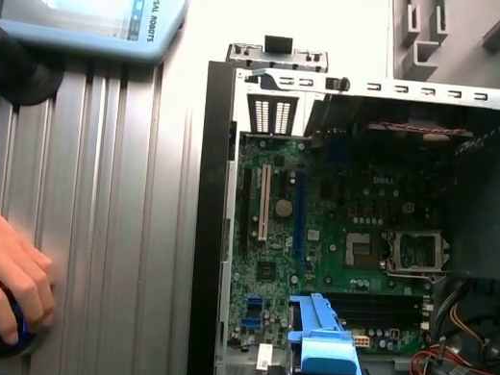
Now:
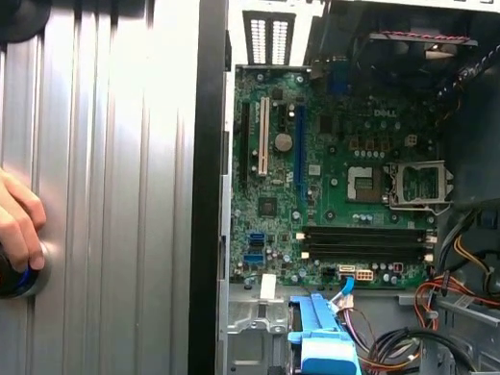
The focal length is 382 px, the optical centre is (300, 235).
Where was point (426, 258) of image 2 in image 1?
[422, 325]
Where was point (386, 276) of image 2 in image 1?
[382, 342]
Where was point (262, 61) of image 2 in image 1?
[265, 130]
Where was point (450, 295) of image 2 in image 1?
[445, 365]
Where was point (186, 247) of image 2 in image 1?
[184, 307]
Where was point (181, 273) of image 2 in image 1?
[178, 333]
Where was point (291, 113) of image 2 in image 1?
[292, 180]
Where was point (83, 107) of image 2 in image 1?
[89, 167]
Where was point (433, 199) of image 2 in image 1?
[429, 267]
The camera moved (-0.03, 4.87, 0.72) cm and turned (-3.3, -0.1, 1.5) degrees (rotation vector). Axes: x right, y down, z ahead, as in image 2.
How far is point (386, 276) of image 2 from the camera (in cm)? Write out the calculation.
Match in image 1: (382, 342)
Lens distortion: small
With the camera's turn undone = (382, 342) rotated by (3.3, 0.1, -1.5) degrees = (384, 317)
Shift in y = 317 − 276 = 41 px
Pixels from centre = 317 − 235 = 82 px
Depth = (focal length × move down − pixels from centre × move ahead) / shift = (382 × 4.87 − 82 × 0.72) / 41 = (1860.34 − 59.04) / 41 = 1801.3 / 41 = 43.9 cm
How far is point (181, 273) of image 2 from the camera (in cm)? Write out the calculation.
Match in image 1: (178, 333)
Lens distortion: small
With the camera's turn undone = (178, 333) rotated by (3.3, 0.1, -1.5) degrees = (183, 313)
Shift in y = 313 − 273 = 40 px
Pixels from centre = 313 − 235 = 78 px
Depth = (focal length × move down − pixels from centre × move ahead) / shift = (382 × 4.87 − 78 × 0.72) / 40 = (1860.34 − 56.16) / 40 = 1804.18 / 40 = 45.1 cm
